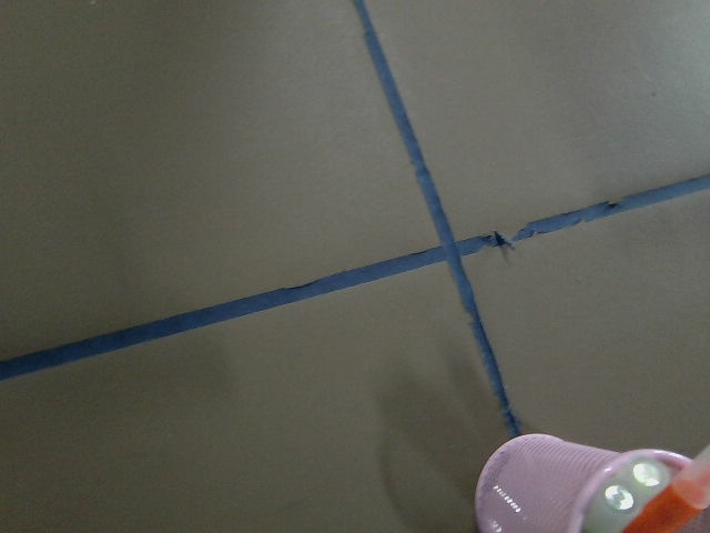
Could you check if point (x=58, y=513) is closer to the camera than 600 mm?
yes

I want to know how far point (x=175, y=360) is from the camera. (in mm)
around 291 mm

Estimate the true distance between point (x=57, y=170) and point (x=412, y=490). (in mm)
around 279 mm

